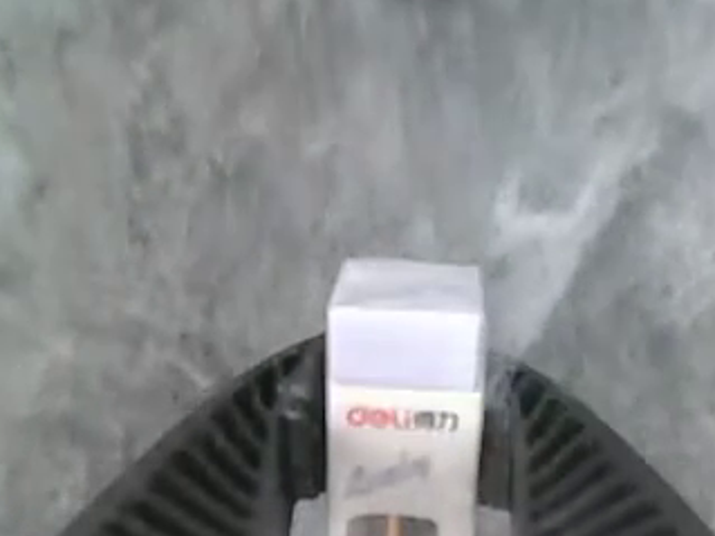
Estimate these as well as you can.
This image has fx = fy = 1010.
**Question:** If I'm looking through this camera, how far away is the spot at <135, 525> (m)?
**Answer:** 0.097 m

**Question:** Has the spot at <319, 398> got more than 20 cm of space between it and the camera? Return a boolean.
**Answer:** false

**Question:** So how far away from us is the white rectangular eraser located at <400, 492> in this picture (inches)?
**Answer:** 4.8 in

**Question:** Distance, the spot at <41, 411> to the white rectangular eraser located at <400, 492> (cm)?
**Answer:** 8.5 cm

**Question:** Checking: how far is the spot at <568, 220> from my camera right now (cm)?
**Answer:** 17.2 cm

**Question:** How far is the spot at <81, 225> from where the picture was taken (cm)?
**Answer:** 17.9 cm

